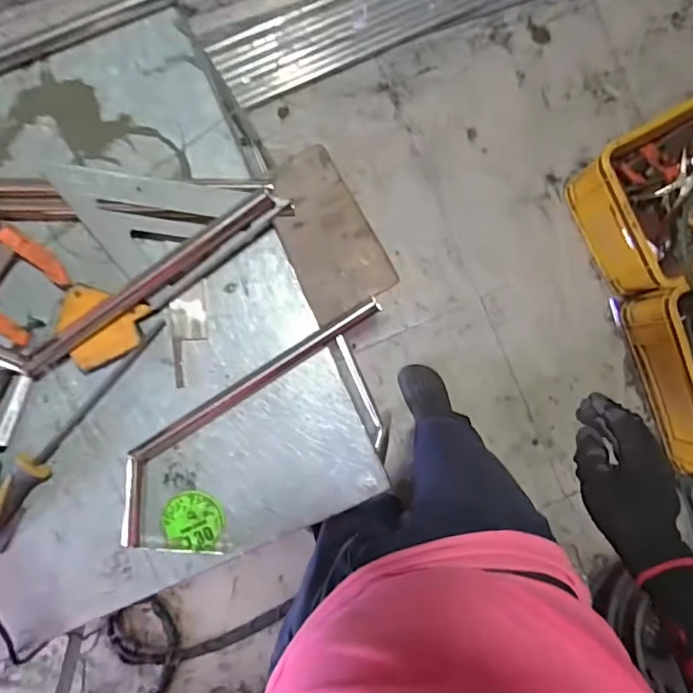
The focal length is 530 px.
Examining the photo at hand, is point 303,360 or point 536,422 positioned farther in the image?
point 536,422

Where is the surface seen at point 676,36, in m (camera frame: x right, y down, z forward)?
(0.945, -0.877, 1.483)

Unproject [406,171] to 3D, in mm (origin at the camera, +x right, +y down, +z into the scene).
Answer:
(174, -476, 1494)

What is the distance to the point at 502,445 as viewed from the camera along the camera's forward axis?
4.786ft

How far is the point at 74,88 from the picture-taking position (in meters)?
0.600

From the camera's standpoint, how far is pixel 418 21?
1.448m

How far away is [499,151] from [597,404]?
113.3 cm

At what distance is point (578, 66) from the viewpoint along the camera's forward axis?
1489 mm

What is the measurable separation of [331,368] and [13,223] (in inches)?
14.00

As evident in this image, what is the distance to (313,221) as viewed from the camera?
1010 millimetres

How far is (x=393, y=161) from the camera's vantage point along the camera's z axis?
4.917 ft

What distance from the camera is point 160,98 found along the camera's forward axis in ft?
1.967

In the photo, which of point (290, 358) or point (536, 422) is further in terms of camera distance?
point (536, 422)

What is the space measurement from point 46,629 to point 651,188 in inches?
60.97

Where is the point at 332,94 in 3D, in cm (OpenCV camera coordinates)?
(-2.7, -67.6, 150.9)

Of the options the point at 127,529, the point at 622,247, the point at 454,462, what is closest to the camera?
the point at 127,529

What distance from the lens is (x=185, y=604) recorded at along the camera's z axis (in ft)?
4.853

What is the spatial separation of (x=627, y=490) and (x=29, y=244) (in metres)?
0.646

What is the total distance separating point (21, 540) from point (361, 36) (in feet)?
4.569

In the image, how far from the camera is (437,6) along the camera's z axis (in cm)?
144.7

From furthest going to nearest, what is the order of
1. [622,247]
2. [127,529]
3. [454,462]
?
[622,247], [454,462], [127,529]

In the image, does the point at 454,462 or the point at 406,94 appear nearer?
the point at 454,462

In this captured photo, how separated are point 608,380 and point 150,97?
1311 mm
